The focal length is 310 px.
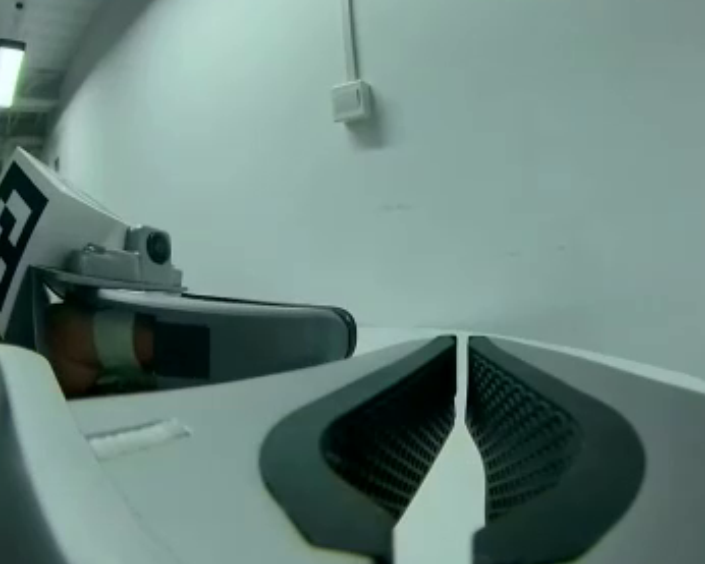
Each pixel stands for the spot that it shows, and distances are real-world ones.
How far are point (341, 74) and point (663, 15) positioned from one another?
0.756 m

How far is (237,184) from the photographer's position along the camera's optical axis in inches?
38.42

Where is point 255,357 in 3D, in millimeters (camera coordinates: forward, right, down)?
(119, -35, 27)

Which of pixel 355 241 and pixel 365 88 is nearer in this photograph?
pixel 365 88

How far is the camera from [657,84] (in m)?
0.303

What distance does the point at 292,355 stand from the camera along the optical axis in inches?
4.91

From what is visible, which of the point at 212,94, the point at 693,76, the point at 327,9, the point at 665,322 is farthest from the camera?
the point at 212,94

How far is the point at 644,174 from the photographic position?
38.7 centimetres

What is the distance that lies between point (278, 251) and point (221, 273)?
0.334 metres

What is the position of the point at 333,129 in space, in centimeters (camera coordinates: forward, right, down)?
(72.3, -6.5, -36.8)

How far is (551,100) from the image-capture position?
17.14 inches

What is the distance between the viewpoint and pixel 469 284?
677mm

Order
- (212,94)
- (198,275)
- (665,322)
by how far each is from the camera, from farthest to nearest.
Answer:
(198,275)
(212,94)
(665,322)

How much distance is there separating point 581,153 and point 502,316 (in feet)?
1.336

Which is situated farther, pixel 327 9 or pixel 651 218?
pixel 327 9

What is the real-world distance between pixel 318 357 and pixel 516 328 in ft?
2.142

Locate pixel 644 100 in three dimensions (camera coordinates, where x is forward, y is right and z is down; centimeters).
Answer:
(33.1, 53.7, -32.0)

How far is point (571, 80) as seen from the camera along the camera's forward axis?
0.397 m

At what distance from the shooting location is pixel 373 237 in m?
0.767

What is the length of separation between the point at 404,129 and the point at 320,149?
9.40 inches

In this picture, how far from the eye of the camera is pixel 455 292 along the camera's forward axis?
704 millimetres

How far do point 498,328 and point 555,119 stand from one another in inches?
19.40

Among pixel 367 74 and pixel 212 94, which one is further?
pixel 212 94
